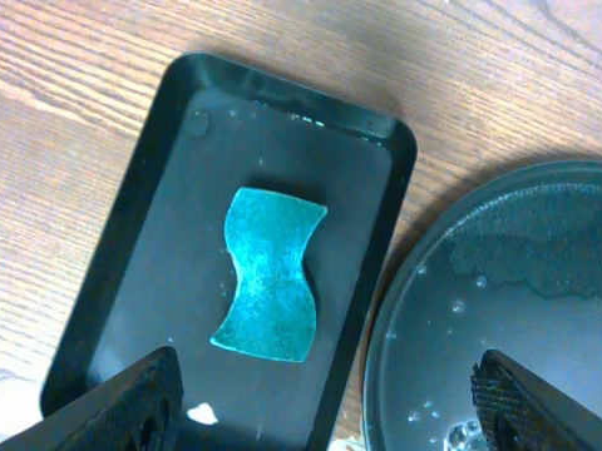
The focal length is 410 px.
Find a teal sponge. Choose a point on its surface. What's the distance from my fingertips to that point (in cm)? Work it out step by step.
Where the fingertips would meet: at (326, 370), depth: about 9.5 cm
Teal sponge: at (270, 291), depth: about 28.3 cm
Forward = object depth - fingertip depth = 28.3 - 9.5 = 18.8 cm
Right of the fingertips: about -4.1 cm
Down from the fingertips: about 1.1 cm
Distance = sqrt(forward^2 + right^2 + down^2) = sqrt(18.8^2 + (-4.1)^2 + 1.1^2) = 19.3 cm
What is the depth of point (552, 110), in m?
0.351
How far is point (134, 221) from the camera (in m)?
0.296
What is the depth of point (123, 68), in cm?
31.9
